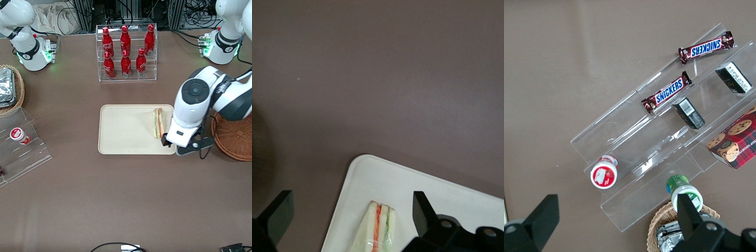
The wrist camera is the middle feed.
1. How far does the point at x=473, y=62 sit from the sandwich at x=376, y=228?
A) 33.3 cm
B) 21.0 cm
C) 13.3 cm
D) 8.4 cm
A
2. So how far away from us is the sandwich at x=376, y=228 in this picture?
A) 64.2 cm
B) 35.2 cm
B
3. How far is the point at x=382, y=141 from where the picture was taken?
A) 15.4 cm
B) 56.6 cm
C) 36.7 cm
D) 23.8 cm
C
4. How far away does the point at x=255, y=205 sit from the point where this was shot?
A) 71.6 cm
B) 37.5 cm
B
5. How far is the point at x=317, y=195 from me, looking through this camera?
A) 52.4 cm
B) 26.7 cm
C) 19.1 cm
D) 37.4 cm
D
